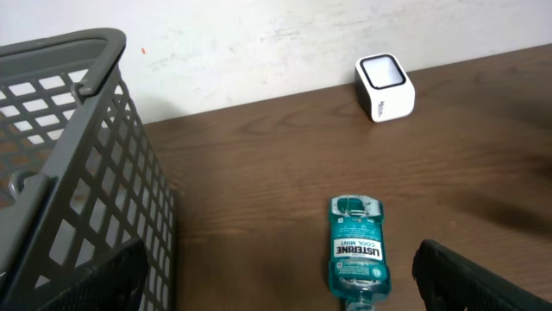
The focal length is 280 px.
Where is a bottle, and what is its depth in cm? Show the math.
Pixel: (359, 275)
Edges: (331, 253), (384, 253)
Apparent size = 384 - 331 = 53 px
Real size: about 6.3 cm
Distance from the camera = focal length * real size / apparent size = 280 * 6.3 / 53 = 33.3 cm
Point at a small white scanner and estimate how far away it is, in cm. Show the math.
Pixel: (384, 87)
Edges: (376, 54), (392, 119)
Apparent size = sqrt((392 - 376)^2 + (119 - 54)^2) = 67 px
Real size: about 13.7 cm
Distance from the camera = focal length * real size / apparent size = 280 * 13.7 / 67 = 57.3 cm
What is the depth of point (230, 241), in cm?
41.7
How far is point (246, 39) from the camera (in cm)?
57.7
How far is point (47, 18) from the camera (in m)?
0.51
